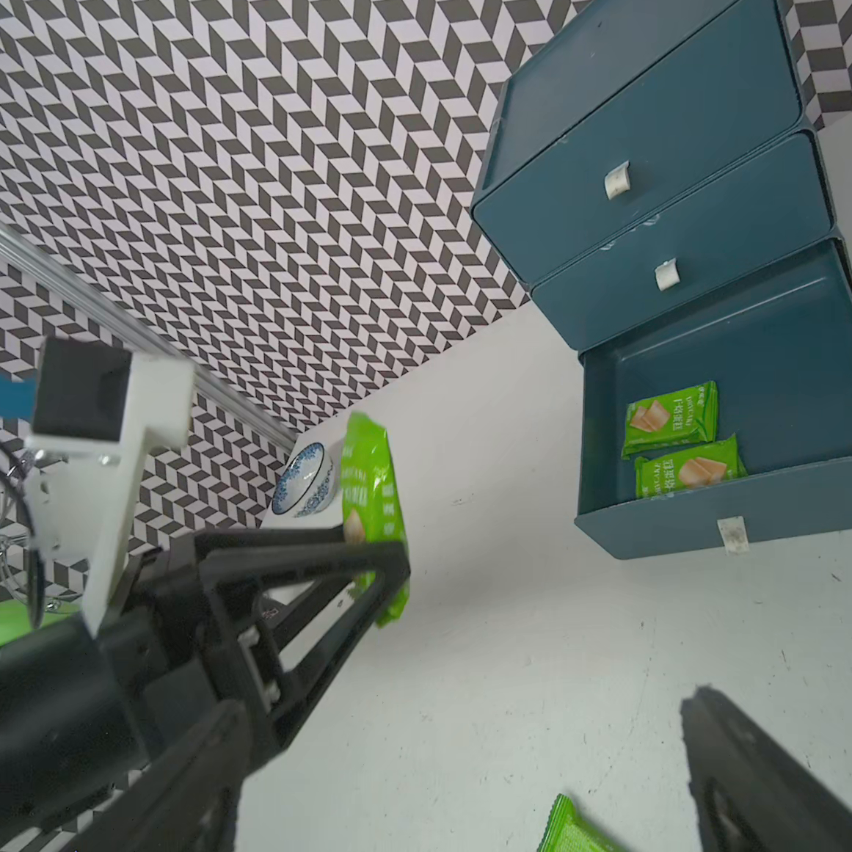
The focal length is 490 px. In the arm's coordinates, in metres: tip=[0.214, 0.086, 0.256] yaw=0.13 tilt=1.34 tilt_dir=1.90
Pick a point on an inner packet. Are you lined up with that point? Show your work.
Inner packet: pixel (671, 417)
Going straight down, the gripper lands: below the image
Gap right in the image ≈ 0.042 m
Gap up in the image ≈ 0.246 m
Image right, in the arm's axes = (cos(yaw), sin(yaw)) = (cos(0.13), sin(0.13)) = (0.992, 0.130)
Image up, in the arm's axes = (-sin(yaw), cos(yaw)) = (-0.130, 0.992)
Move = gap right × image right + gap up × image up = 0.042 × (0.992, 0.130) + 0.246 × (-0.130, 0.992) = (0.010, 0.249) m
Goal = tip + move = (0.214, 0.086) + (0.010, 0.249) = (0.224, 0.335) m
Distance to move = √(0.010² + 0.249²) = 0.249 m
Lined up (within 0.02 m)? 0.249 ≥ 0.02, so no
